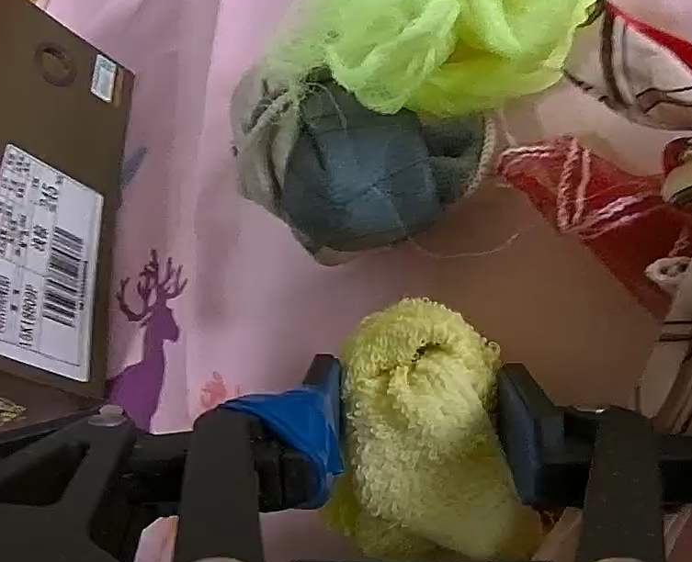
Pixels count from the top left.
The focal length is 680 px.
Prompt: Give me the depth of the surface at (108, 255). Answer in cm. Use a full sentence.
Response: The surface at (108, 255) appears at a camera distance of 31.1cm.

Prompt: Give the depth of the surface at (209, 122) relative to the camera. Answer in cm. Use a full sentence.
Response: The distance from the camera to the surface at (209, 122) is 27.4cm.

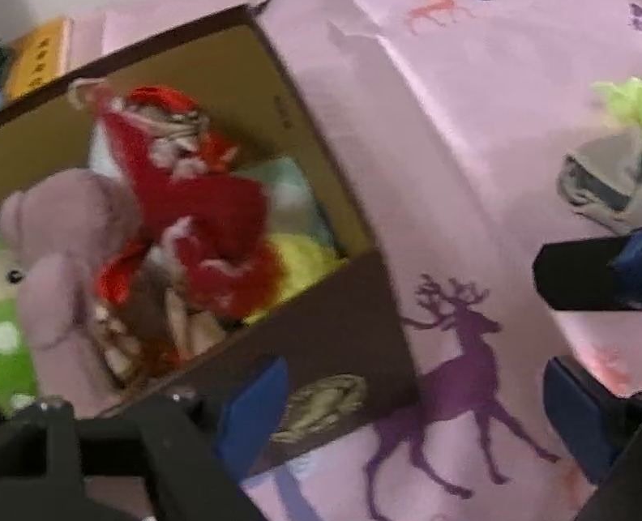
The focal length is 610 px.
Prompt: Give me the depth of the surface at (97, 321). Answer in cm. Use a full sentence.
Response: The surface at (97, 321) appears at a camera distance of 22.8cm.

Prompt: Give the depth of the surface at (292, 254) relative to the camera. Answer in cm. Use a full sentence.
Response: The distance from the camera to the surface at (292, 254) is 23.4cm.

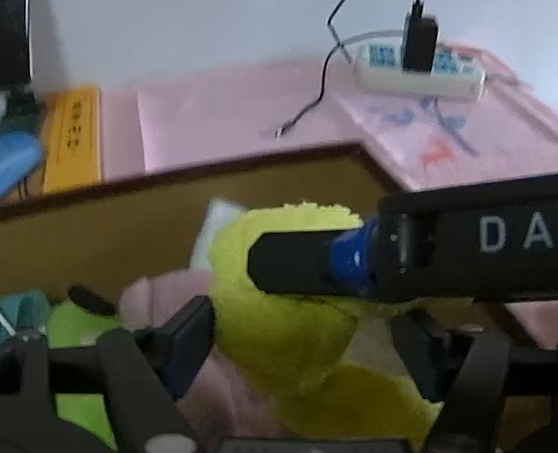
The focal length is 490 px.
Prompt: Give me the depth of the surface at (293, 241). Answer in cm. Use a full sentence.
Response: The surface at (293, 241) appears at a camera distance of 13.4cm.

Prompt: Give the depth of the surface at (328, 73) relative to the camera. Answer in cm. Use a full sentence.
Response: The distance from the camera to the surface at (328, 73) is 59.3cm.

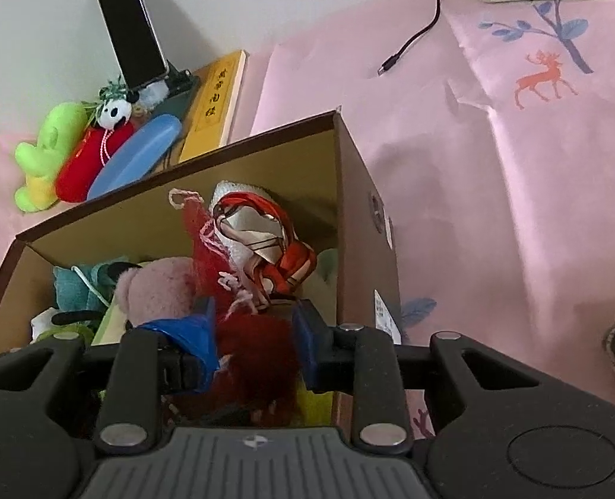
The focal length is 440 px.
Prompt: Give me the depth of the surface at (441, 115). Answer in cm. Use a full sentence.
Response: The surface at (441, 115) appears at a camera distance of 34.7cm.

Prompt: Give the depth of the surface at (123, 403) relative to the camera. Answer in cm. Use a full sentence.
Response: The distance from the camera to the surface at (123, 403) is 6.5cm.

